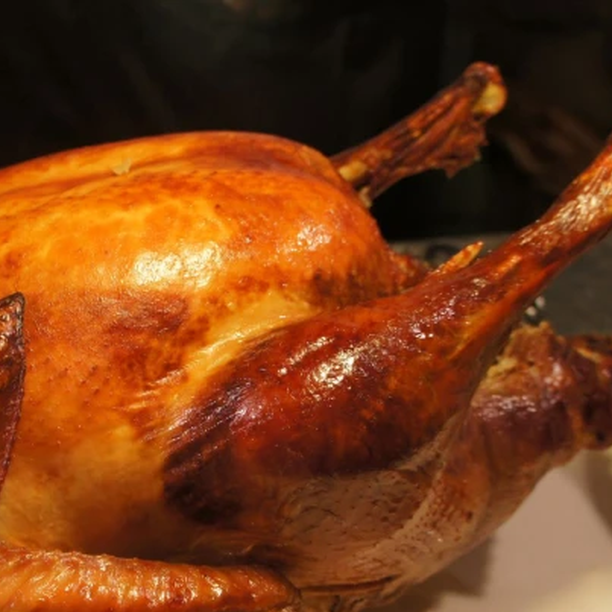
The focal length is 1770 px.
Camera-to-turkey drumstick at 427,135 range? -> 79.9 cm
How far off is the roasted turkey from whoever took this picture? -> 64.9 cm
The spot at pixel 219,252 closer than 30 cm to the lens? Answer yes or no. -> No
Given the spot at pixel 228,228 and the spot at pixel 386,35, return the one farther from the camera. -> The spot at pixel 386,35
Please tell me the depth of the spot at pixel 94,263 as seen from the camera. -> 65.9 cm
Based on this photo, what's the distance between the roasted turkey at 154,407 and the turkey drumstick at 427,135? -> 22.9 cm
